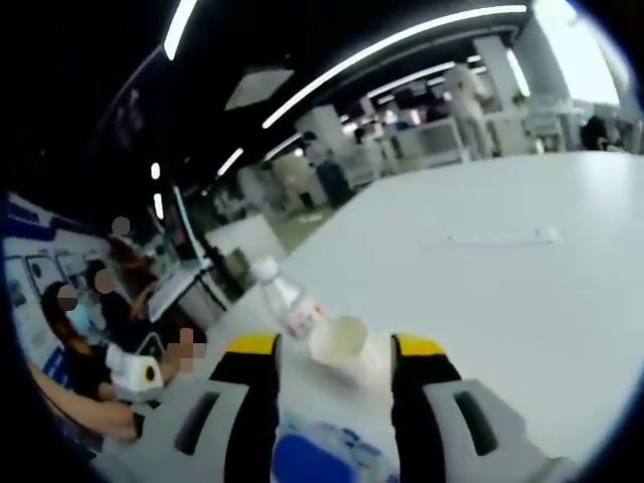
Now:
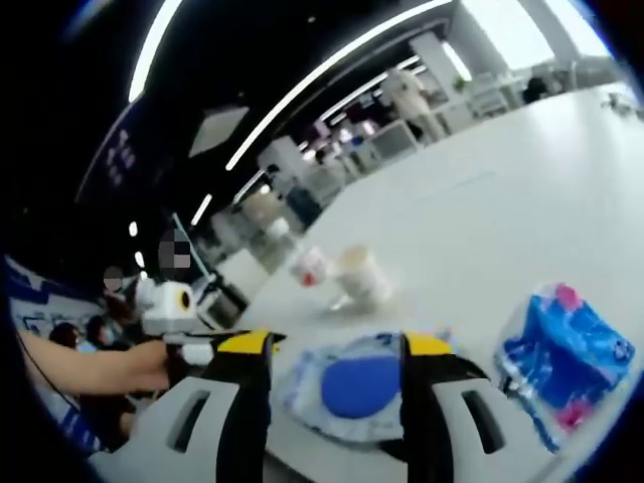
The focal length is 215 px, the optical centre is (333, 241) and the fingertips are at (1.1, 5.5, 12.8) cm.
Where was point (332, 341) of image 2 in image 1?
[300, 410]
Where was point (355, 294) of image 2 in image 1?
[338, 375]
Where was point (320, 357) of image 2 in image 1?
[283, 423]
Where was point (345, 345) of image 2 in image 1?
[310, 423]
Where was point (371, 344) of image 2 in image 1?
[336, 435]
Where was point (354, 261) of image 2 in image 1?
[346, 348]
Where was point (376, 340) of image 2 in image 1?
[342, 433]
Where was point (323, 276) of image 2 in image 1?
[308, 336]
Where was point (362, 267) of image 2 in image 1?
[351, 361]
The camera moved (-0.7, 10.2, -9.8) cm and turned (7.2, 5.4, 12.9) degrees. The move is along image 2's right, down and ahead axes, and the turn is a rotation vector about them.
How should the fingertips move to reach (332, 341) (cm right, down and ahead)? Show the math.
Same point in image 1: (300, 410)
Lens distortion: too large to triangulate
Estimated depth ≈ 29.3 cm
Right of the camera ≈ -0.1 cm
Down from the camera ≈ 14.8 cm
From the fingertips = (right, down, depth) − fingertips = (-0.1, 14.8, 29.3) − (1.1, 5.5, 12.8) = (-1.2, 9.3, 16.5) cm
Is that point where the fingertips would close? no
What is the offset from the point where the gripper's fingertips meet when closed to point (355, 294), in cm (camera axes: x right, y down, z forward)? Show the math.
Same point in image 1: (338, 375)
Lens distortion: too large to triangulate
Estimated depth ≈ 28.8 cm
Right of the camera ≈ 3.1 cm
Down from the camera ≈ 7.2 cm
From the fingertips = (right, down, depth) − fingertips = (3.1, 7.2, 28.8) − (1.1, 5.5, 12.8) = (2.0, 1.7, 16.0) cm
Is that point where the fingertips would close? no
